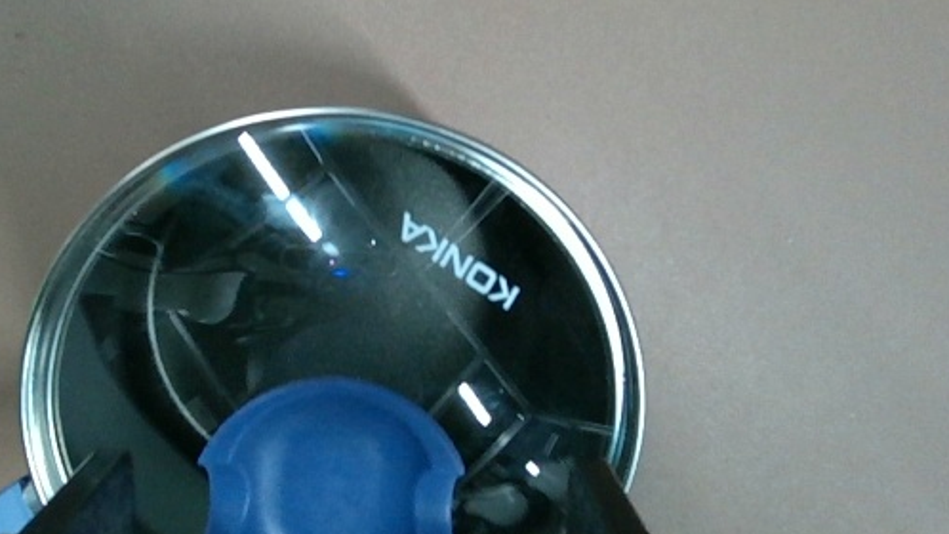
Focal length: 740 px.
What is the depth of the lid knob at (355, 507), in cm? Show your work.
Actual size ≈ 5.1 cm
Endpoints: (211, 505), (453, 510)
Apparent size = √((453 − 211)² + (510 − 505)²) = 242 px
Depth = focal length × actual size ÷ apparent size = 740 × 5.1 ÷ 242 = 15.6 cm
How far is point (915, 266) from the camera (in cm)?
29.5
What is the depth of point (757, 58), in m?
0.276
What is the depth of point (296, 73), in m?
0.268
